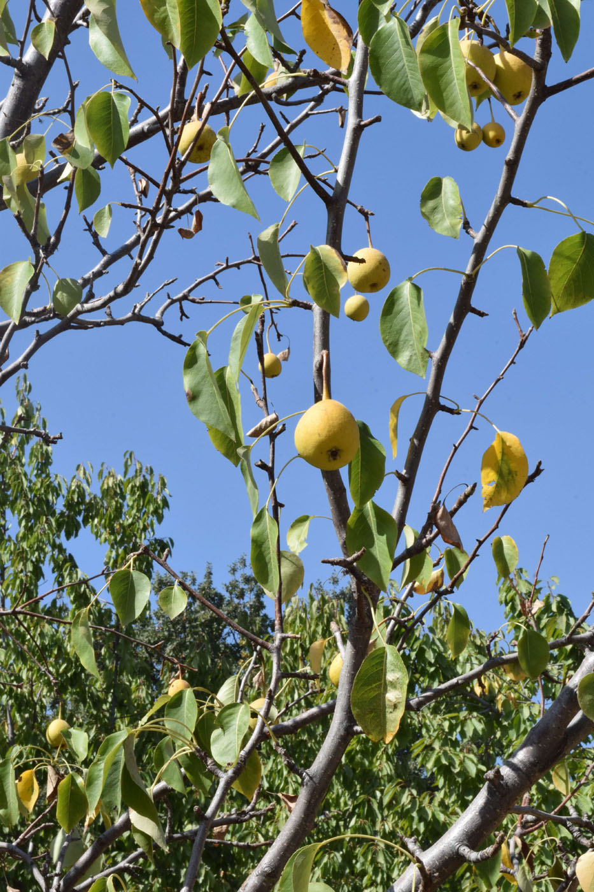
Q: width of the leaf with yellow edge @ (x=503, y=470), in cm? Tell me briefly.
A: Approximately 3.2 cm.
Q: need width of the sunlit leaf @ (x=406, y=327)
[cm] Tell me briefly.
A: 2.8 cm, roughly.
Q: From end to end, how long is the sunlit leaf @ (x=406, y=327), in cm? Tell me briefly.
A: I make the sunlit leaf @ (x=406, y=327) about 5.4 cm.
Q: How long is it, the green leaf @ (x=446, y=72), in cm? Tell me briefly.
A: Estimated 5.3 cm.
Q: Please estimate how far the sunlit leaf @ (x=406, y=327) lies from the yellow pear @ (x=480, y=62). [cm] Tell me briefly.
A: Straight line: 26.5 cm.
